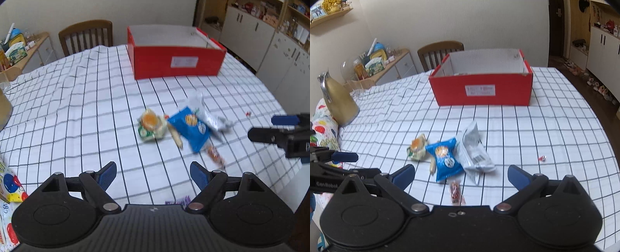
> How far back from the lens is the checkered counter at (551,135)?
A: 193 mm B: 300 mm C: 466 mm D: 725 mm
B: 300 mm
> please estimate depth for the open red box at (481,90)
A: 234 mm B: 374 mm C: 598 mm D: 147 mm
B: 374 mm
> quick q: the blue packet at (445,161) under 100 mm from the cam?
A: Yes B: No
B: No
> Estimate the distance from the camera to the green-and-orange snack at (417,149).
A: 1148 mm B: 482 mm C: 744 mm D: 312 mm
D: 312 mm
